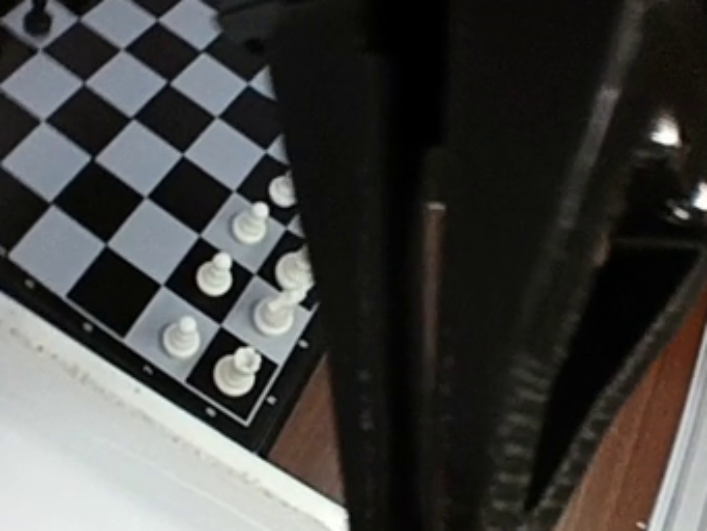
[request] is the point at (36, 123) further away than 61 cm from cam
[reply] No
[request] please estimate depth for the point at (403, 399)
A rough figure will do.
[reply] The depth is 9 cm.
[request] What's the range from the camera to the point at (448, 225)? A rough figure will do.
[reply] The point at (448, 225) sits about 7 cm away.
[request] Along the camera's viewing axis, how much farther is the point at (142, 227) than the point at (359, 355)? A rough figure will do.
[reply] The point at (142, 227) sits 22 cm further back.
[request] Compute the depth of the point at (251, 401) in camera coordinates. A rough figure will do.
[reply] The depth is 30 cm.
